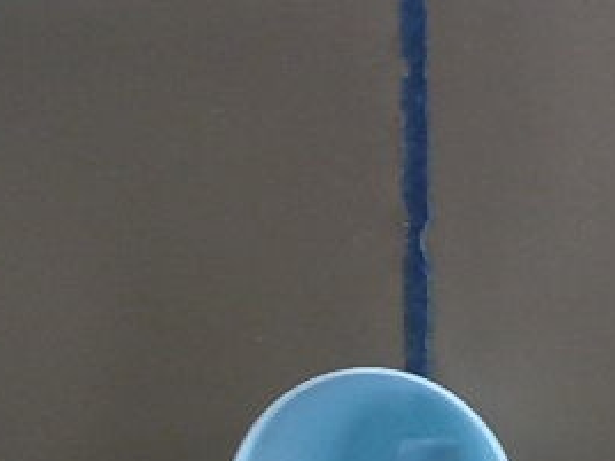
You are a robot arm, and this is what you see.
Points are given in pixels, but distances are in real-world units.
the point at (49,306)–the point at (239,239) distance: 7 centimeters.
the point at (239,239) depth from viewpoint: 38 centimeters.
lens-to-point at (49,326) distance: 39 centimeters.
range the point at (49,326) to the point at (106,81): 9 centimeters.
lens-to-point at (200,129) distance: 38 centimeters.
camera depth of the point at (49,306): 39 centimeters.
